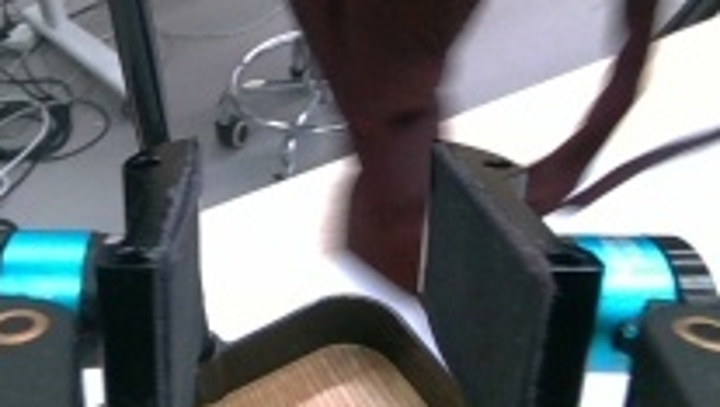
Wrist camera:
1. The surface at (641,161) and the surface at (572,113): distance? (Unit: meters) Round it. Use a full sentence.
The surface at (641,161) and the surface at (572,113) sit about 0.06 meters from each other.
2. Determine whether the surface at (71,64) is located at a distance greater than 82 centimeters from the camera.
yes
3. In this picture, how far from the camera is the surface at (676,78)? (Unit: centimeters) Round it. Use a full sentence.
The camera is separated from the surface at (676,78) by 38 centimeters.
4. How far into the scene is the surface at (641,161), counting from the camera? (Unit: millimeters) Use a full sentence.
The distance between the lens and the surface at (641,161) is 321 millimeters.
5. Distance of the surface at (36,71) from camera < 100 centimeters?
no
